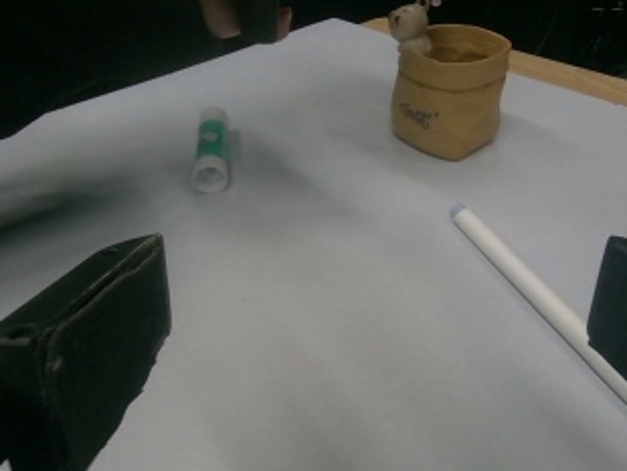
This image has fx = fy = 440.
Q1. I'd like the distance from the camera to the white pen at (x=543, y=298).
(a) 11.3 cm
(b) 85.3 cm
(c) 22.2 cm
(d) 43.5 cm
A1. c

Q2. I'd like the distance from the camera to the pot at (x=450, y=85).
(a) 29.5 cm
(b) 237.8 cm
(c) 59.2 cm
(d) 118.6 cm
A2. a

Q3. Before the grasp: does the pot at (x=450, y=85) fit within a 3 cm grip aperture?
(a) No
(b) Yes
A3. a

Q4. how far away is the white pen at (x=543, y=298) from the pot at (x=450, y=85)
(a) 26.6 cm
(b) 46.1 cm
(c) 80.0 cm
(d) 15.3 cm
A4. d

